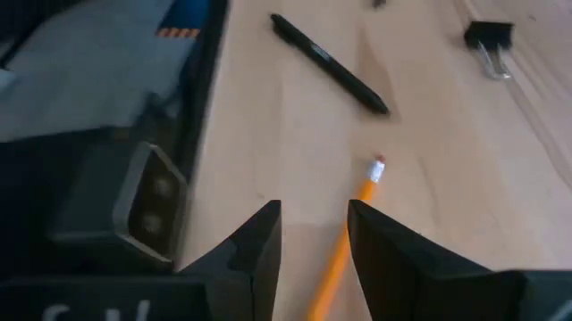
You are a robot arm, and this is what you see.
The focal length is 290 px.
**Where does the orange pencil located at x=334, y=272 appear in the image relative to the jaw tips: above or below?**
below

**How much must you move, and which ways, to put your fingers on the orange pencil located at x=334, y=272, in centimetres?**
right: 1.0 centimeters; down: 4.2 centimeters; forward: 1.3 centimeters

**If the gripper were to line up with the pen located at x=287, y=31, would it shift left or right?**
left

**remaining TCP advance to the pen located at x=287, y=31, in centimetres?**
16.4 centimeters

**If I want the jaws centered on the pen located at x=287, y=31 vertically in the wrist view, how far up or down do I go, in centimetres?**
up: 7.2 centimeters

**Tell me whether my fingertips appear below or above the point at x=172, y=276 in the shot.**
above

